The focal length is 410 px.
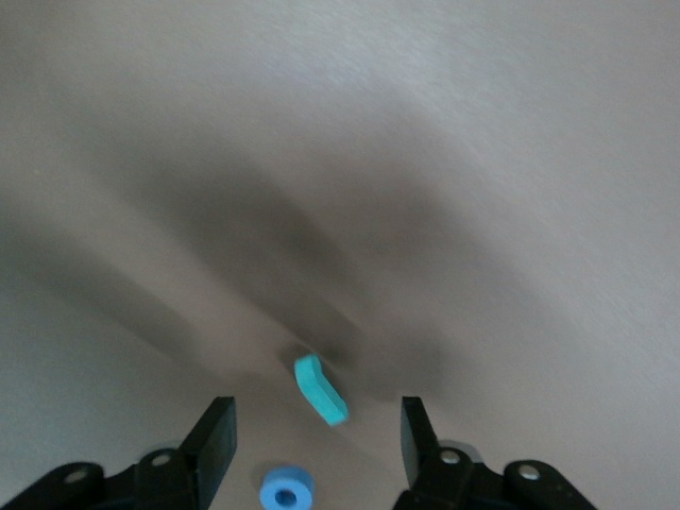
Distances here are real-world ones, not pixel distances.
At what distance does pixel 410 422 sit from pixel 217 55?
0.14 m

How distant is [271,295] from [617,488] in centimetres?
18.8

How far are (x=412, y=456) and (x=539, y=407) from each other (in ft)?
0.29

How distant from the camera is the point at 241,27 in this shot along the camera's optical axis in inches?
5.32

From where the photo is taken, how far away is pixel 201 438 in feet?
0.41

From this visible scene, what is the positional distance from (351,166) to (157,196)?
0.07 meters

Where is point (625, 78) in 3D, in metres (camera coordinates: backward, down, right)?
(-0.137, -0.061, 0.094)

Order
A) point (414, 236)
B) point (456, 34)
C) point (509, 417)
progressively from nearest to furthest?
1. point (456, 34)
2. point (414, 236)
3. point (509, 417)

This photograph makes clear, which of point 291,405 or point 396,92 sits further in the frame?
point 291,405

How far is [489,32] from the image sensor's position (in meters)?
0.13

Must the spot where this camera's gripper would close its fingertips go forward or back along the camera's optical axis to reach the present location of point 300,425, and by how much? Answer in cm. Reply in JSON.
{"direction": "forward", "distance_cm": 2.4}

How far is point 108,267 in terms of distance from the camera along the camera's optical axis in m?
0.17

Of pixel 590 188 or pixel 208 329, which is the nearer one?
pixel 590 188

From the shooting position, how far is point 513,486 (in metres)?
0.10

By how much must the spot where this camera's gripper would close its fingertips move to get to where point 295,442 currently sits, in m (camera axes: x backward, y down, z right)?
(-0.027, 0.023, -0.012)

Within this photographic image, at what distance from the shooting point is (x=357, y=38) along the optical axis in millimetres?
135

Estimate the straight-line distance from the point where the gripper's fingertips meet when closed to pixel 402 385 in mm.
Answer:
40

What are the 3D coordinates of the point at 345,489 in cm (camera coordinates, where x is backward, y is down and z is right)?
(-20.1, 11.3, 0.1)

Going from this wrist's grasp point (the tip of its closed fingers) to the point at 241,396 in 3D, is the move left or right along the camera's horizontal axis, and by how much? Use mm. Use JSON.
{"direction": "left", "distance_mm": 35}

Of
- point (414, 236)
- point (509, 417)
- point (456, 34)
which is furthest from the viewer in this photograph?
point (509, 417)

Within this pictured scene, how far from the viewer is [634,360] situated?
0.17 m

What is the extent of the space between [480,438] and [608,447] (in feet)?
0.19

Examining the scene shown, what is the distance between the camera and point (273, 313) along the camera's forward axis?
0.556 feet

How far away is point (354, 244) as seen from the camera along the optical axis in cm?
15.9

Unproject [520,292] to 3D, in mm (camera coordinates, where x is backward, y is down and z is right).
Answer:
(-163, 13, 70)

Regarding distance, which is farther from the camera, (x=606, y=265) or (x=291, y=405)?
(x=291, y=405)

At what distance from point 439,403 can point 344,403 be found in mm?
42
